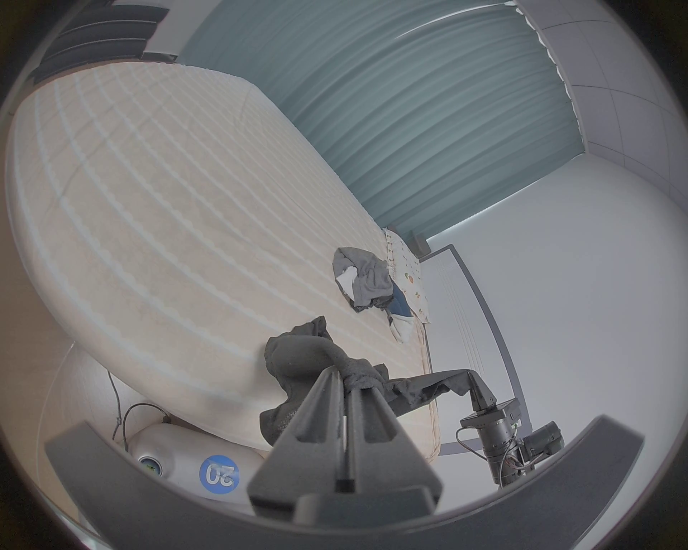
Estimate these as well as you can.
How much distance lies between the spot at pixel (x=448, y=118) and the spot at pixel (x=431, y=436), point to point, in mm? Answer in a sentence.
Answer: Going straight from the spot at pixel (x=448, y=118) to the spot at pixel (x=431, y=436) covers 2097 millimetres.
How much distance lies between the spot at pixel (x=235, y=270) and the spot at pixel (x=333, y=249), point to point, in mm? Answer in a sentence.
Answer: Going straight from the spot at pixel (x=235, y=270) to the spot at pixel (x=333, y=249) covers 413 millimetres.
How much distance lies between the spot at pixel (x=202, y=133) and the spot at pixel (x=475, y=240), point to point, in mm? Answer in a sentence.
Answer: Going straight from the spot at pixel (x=202, y=133) to the spot at pixel (x=475, y=240) covers 1826 millimetres.
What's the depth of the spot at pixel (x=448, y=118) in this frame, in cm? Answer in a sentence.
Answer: From the viewpoint of this photo, the spot at pixel (x=448, y=118) is 108.9 centimetres away.
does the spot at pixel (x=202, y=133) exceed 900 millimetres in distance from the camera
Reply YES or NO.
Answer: NO
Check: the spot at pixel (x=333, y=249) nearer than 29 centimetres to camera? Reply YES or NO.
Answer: NO
